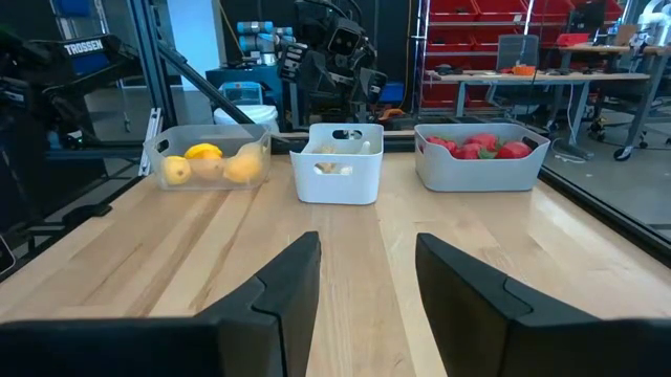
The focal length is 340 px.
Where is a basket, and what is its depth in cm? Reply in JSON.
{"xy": [346, 186], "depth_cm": 49.9}
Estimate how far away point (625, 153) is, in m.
3.097
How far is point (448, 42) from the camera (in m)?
3.816
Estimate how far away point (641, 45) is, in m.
2.894
